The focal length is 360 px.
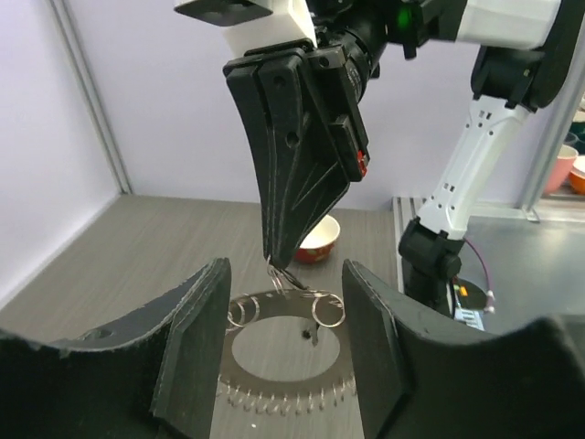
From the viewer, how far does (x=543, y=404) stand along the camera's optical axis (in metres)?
0.037

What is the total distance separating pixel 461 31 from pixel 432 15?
0.060 meters

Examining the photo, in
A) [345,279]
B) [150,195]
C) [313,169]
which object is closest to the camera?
[345,279]

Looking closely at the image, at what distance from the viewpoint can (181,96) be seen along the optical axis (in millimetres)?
803

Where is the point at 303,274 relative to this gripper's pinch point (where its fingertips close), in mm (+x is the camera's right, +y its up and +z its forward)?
(23, -81, 519)

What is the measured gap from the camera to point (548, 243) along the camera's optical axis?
70.6 centimetres

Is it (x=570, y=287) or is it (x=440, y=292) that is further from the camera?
(x=570, y=287)

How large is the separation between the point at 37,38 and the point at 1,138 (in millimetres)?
221

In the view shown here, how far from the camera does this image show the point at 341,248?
2.380 ft

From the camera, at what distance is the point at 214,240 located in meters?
0.764

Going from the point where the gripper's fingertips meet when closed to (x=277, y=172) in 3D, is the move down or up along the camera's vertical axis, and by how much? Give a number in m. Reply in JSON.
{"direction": "up", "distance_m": 0.048}

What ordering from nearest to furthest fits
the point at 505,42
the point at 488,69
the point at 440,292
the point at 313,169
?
the point at 313,169
the point at 505,42
the point at 488,69
the point at 440,292

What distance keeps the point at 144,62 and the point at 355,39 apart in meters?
0.680

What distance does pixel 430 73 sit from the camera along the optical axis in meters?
0.686

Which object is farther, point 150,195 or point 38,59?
point 150,195

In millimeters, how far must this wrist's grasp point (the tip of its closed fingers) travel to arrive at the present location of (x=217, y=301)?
38

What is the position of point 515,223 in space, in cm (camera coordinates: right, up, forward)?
(47.6, -0.5, 76.3)

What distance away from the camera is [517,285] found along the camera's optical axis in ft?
2.038

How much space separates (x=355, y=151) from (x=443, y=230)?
33.0 centimetres

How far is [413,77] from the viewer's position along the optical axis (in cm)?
69.6

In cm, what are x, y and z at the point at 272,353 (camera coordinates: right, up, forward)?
(-3.1, -19.8, 53.7)

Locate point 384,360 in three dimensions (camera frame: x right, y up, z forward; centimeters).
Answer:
(2.1, -3.3, 8.4)

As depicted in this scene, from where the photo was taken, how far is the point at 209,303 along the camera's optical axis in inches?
4.25

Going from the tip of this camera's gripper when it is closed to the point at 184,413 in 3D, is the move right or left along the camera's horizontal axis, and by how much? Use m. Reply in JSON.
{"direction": "left", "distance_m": 0.022}

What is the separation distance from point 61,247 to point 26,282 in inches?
4.13

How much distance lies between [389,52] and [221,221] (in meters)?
0.492

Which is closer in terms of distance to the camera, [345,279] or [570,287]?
[345,279]
